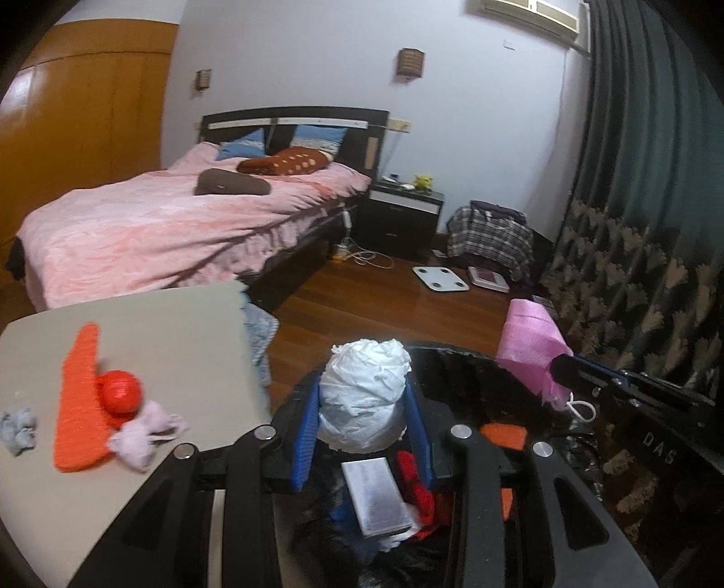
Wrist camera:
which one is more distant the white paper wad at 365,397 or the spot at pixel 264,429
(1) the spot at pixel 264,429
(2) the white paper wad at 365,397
2
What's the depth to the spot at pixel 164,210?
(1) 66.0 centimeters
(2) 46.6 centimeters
1
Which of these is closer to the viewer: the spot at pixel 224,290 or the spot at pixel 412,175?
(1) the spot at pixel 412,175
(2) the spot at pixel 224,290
2
